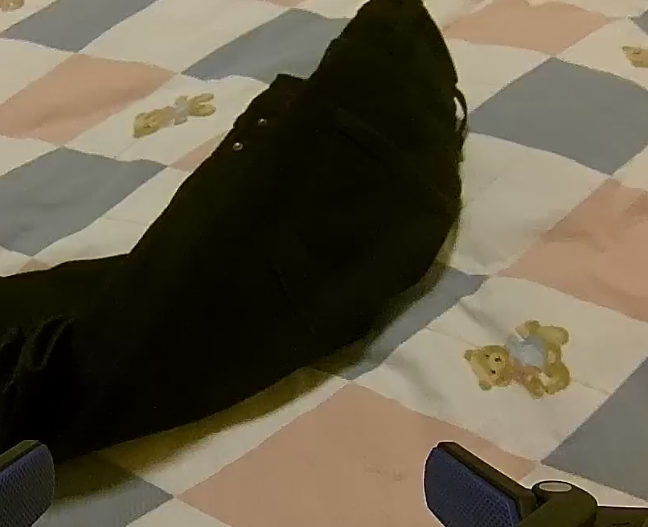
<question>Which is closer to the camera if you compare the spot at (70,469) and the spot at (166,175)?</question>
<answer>The spot at (70,469).</answer>
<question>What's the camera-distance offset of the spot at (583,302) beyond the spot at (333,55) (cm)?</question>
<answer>6.1 centimetres.</answer>
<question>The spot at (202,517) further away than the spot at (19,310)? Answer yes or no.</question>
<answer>No.</answer>
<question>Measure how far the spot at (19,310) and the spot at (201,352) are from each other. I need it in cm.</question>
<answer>16.7 centimetres.</answer>
